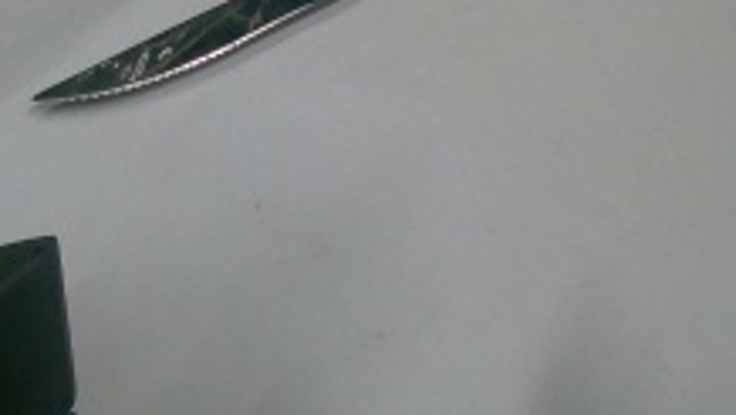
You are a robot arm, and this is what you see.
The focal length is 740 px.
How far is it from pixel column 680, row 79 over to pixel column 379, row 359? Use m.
They're about 0.126 metres apart.
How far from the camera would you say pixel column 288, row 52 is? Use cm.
It's roughly 19.4 centimetres from the lens.
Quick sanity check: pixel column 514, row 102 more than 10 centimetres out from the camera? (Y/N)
Y
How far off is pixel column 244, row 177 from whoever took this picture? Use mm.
166 millimetres.
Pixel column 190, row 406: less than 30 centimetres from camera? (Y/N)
Y
